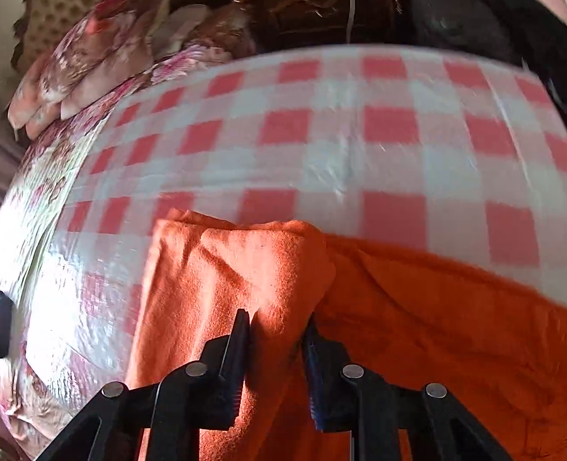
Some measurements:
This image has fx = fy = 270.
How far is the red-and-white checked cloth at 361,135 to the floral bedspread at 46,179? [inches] 46.2 in
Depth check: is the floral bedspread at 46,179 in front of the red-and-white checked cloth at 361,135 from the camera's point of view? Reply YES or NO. NO
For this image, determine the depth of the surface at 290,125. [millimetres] 288 mm
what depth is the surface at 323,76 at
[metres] 0.312 m
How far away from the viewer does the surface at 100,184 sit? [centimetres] 37.2 cm
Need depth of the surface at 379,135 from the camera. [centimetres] 25.1 cm
